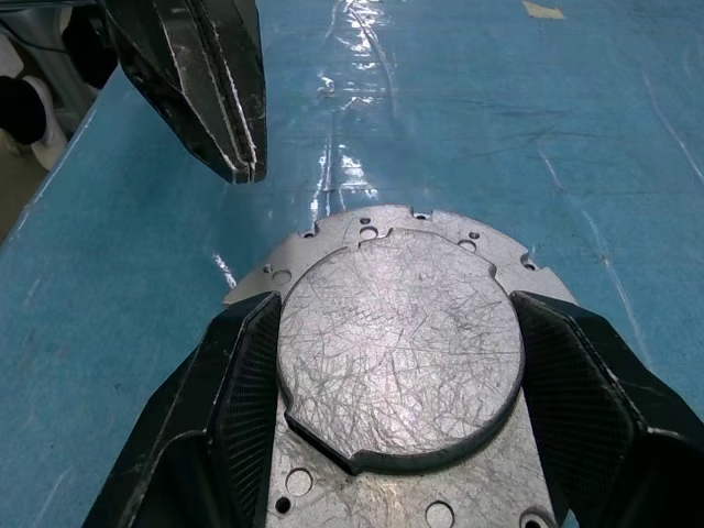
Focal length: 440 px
Which of the point at (80, 216) or the point at (171, 299) is the shorter distance from the camera? Tell me briefly. That would be the point at (171, 299).
whats closer to the camera the point at (325, 287) or the point at (638, 239)
Tell me briefly. That's the point at (325, 287).
is the point at (250, 241) behind the point at (166, 102) depth-wise yes
Give the depth of the point at (592, 276) relative to the camera. Tell me briefly. Estimated at 15.5cm.
dist the point at (592, 276) to the point at (638, 239)? Tell me briefly. Looks like 3.0cm.
